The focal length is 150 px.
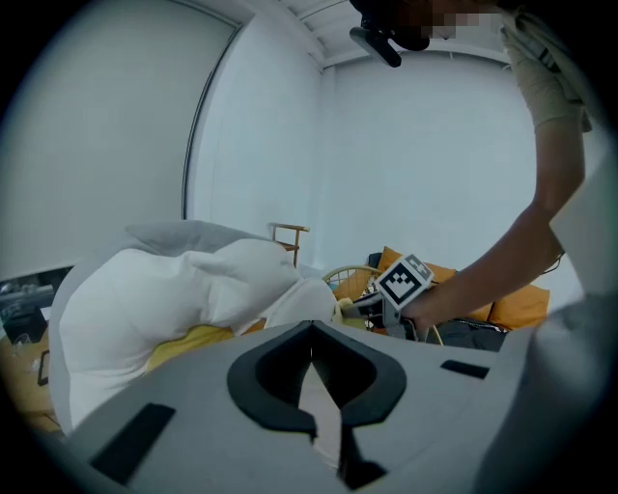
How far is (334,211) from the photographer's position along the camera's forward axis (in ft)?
4.58

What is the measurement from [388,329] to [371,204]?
1.17 m

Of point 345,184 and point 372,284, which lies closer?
point 372,284

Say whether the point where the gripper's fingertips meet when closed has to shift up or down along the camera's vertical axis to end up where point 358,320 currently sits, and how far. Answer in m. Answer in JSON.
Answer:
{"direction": "down", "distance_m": 0.118}

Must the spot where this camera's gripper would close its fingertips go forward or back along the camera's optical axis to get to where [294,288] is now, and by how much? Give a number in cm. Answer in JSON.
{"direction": "forward", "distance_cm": 11.6}

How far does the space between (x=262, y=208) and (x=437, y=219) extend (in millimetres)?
1377

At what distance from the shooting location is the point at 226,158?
74.6 centimetres

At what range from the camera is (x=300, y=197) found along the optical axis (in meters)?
1.32

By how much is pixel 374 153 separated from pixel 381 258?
36.50 inches

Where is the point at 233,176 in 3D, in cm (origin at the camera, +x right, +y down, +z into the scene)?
(-48.1, -44.9, 81.4)

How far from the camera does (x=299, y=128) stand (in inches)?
44.48

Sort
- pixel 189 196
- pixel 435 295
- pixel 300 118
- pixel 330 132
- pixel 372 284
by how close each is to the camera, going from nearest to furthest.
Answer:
pixel 435 295, pixel 189 196, pixel 372 284, pixel 300 118, pixel 330 132

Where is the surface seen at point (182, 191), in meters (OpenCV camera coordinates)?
(-0.810, -0.352, 0.725)

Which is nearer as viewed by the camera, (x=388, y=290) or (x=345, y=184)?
(x=388, y=290)

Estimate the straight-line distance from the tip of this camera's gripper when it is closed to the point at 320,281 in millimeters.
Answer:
201

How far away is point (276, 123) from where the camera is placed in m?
0.94

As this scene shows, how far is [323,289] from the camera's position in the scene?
30.1 centimetres

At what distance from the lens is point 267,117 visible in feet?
2.85

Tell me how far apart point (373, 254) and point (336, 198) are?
24.96 inches

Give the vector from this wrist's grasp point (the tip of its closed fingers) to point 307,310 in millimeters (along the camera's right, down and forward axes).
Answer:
(-10, 55, 123)

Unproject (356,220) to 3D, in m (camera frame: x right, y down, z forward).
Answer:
(0.443, -0.239, 1.292)

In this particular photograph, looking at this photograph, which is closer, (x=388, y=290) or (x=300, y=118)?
(x=388, y=290)

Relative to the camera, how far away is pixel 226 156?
744 mm

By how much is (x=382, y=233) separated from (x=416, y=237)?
11.22 inches

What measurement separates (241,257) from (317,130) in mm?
1619

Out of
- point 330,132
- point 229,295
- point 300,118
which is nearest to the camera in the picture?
point 229,295

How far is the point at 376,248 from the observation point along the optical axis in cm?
122.7
